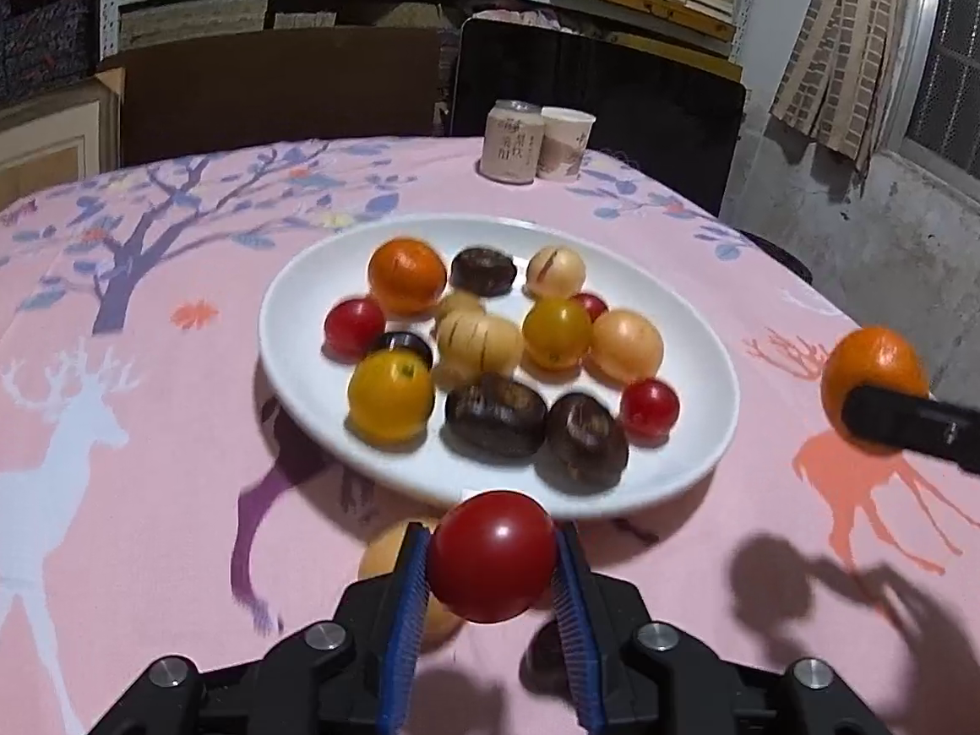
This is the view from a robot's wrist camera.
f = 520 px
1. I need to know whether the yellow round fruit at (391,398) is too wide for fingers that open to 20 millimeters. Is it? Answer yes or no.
Yes.
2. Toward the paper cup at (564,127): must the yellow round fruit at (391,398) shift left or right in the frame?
Right.
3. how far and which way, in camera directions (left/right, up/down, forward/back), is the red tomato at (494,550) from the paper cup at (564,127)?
86 millimeters to the left, 355 millimeters down, 423 millimeters back.
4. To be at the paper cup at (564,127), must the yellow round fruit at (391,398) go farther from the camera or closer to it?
Farther.
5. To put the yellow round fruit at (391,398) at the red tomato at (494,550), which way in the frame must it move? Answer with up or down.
Down.
